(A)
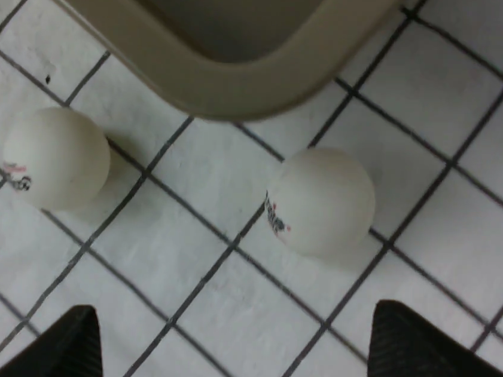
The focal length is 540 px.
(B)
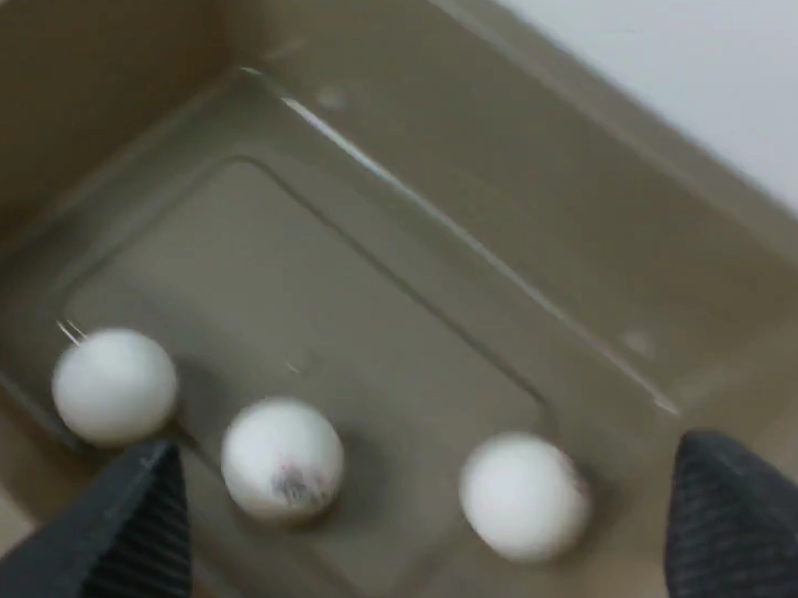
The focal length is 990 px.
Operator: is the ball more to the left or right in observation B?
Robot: right
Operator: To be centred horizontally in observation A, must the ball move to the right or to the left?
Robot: right
